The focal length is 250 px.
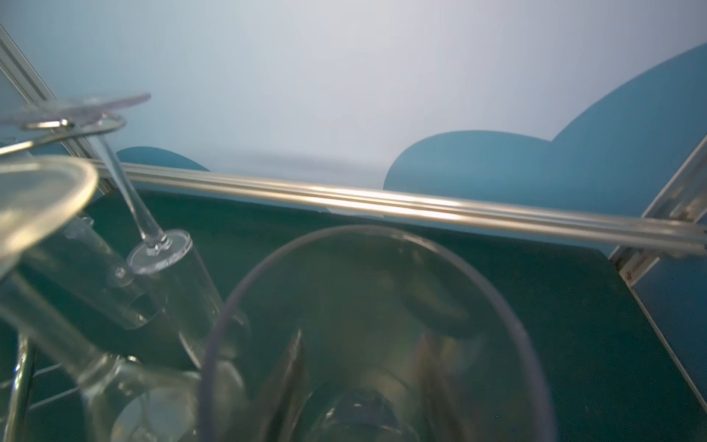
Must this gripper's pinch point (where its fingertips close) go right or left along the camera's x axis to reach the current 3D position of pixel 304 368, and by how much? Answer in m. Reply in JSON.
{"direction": "left", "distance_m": 0.025}

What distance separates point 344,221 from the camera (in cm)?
52.0

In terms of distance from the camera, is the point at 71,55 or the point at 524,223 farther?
the point at 71,55

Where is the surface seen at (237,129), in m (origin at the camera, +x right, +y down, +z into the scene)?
(-0.233, -0.135, 0.491)

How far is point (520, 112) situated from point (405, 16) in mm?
195

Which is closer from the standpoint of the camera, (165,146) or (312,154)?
(312,154)

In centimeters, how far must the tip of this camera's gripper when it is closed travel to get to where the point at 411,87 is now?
34.8

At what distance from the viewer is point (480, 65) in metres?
0.324

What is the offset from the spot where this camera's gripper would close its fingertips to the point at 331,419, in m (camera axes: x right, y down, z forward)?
(-0.015, 0.089, 0.076)

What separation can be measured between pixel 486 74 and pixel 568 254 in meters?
0.320

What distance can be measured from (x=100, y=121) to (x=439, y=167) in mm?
404

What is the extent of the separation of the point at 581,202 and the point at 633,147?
93 mm

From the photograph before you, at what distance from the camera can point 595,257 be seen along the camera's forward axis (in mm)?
414

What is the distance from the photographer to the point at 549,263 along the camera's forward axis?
41.2 centimetres

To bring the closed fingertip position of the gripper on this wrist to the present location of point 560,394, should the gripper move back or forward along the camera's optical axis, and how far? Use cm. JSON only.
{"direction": "forward", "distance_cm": 19.1}

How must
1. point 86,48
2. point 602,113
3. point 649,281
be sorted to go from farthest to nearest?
point 86,48 > point 649,281 > point 602,113

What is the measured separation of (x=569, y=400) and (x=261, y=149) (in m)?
0.575

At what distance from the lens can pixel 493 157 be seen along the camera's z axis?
0.390 m

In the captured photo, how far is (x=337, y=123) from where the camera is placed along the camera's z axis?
0.427 m

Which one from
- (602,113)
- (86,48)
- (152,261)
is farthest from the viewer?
(86,48)

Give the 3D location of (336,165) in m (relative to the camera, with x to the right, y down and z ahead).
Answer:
(-0.037, -0.067, 0.480)

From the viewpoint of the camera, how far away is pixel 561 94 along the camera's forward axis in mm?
319

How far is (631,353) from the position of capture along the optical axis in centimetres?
30.9

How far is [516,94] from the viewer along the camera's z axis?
1.091 ft

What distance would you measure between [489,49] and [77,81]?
796mm

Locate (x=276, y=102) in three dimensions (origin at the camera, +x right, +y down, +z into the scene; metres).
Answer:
(-0.138, -0.162, 0.435)

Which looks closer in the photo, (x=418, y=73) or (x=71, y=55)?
(x=418, y=73)
